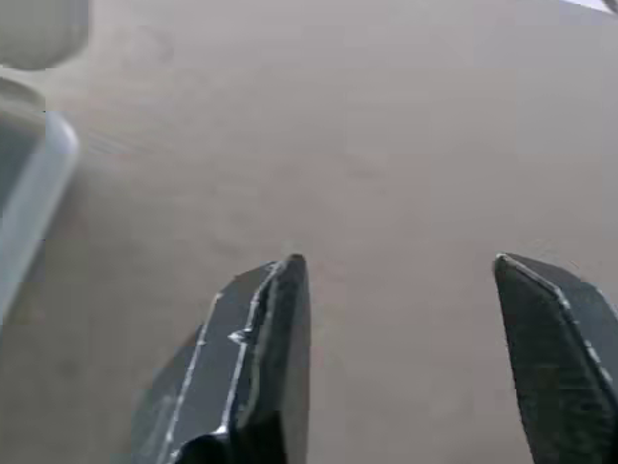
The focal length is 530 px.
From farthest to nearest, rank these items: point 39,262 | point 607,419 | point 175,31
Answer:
point 175,31
point 39,262
point 607,419

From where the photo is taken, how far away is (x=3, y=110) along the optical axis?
15.3 centimetres

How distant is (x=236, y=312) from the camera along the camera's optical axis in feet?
0.241

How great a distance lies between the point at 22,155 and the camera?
14.9cm

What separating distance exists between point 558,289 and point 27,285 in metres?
0.123

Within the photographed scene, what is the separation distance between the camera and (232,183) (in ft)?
0.499

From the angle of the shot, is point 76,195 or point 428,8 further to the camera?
point 428,8

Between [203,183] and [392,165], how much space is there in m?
0.056

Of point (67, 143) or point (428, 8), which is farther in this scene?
point (428, 8)

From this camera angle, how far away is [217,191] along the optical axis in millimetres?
151

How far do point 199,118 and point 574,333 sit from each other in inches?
4.84

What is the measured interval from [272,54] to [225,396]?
13.4 cm

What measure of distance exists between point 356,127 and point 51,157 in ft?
0.287

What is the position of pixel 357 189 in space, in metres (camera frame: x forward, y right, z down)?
(0.154, 0.014, -0.013)

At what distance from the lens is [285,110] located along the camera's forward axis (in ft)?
0.533

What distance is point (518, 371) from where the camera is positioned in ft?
0.276

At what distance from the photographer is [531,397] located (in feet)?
0.252

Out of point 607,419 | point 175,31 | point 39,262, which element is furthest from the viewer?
point 175,31

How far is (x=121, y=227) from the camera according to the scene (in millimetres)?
144

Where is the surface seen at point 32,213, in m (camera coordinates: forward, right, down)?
(0.141, -0.072, -0.005)

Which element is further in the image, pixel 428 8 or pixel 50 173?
pixel 428 8

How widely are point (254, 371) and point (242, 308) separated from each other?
1.3 cm

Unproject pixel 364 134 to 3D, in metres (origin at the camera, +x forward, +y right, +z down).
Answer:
(0.162, 0.017, -0.030)
